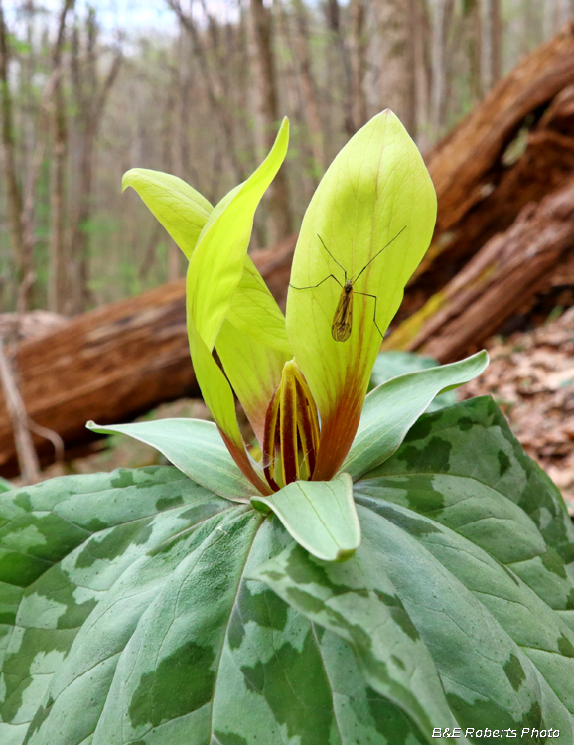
the flower center distance from viewpoint: 4.5 inches.
line length the crane fly near (x=347, y=296) to the flower center near (x=290, y=430): 0.9 inches.
the crane fly camera distance: 4.1 inches.
the spot at pixel (x=213, y=495) depth value: 4.6 inches.
range to the spot at pixel (x=157, y=526): 4.4 inches.
the spot at pixel (x=157, y=526)–the spot at pixel (x=67, y=552) distance: 0.6 inches.
the spot at pixel (x=128, y=630) depth estimate: 4.0 inches.
range to the spot at pixel (x=67, y=552): 4.5 inches.
